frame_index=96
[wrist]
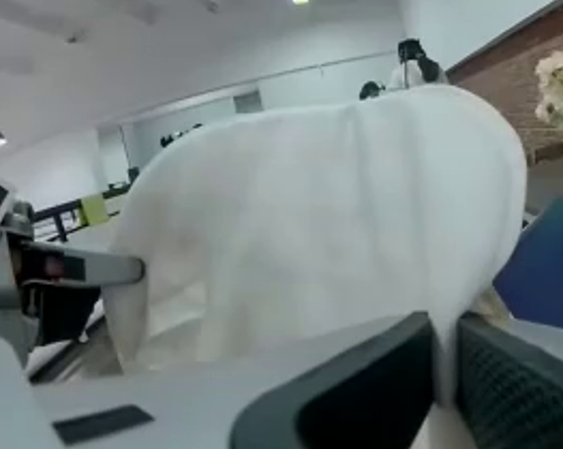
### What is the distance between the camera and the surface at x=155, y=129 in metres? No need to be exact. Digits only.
5.9

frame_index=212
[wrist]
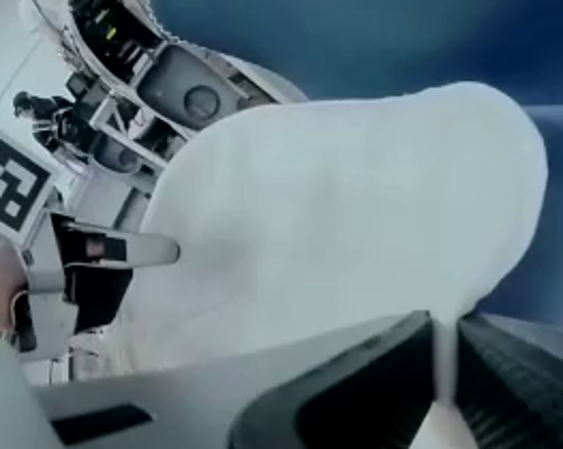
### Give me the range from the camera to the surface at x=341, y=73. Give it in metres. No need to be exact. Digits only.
0.3

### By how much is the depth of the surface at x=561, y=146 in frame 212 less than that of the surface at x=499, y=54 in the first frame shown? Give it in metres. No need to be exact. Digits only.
1.6

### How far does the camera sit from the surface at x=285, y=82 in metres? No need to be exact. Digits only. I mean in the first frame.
4.9

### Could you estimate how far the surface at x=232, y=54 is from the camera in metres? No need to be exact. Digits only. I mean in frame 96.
5.0

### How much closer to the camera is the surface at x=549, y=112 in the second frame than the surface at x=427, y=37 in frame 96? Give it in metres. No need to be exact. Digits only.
2.9

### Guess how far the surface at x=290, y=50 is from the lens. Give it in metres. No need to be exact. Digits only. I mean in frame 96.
4.7

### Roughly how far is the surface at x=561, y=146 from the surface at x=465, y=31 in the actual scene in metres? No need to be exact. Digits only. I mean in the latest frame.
0.1

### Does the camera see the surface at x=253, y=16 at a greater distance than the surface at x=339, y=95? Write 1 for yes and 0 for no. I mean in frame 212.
0

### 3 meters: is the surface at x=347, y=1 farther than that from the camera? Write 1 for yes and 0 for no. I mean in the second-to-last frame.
1

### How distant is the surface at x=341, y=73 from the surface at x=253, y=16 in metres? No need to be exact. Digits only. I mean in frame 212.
0.1

